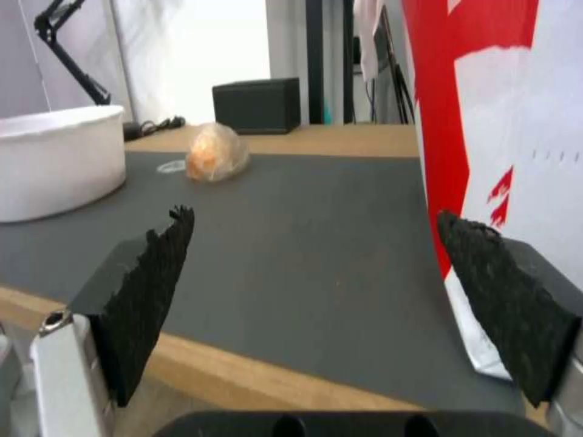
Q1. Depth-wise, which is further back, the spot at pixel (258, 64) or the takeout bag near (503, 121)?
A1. the spot at pixel (258, 64)

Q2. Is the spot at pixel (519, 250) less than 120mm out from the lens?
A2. yes

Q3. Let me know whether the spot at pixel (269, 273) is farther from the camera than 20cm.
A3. yes

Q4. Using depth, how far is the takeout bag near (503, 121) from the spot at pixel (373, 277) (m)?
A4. 0.141m

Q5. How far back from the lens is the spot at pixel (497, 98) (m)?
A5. 0.151m

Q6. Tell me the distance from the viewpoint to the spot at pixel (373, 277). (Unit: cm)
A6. 26.3cm

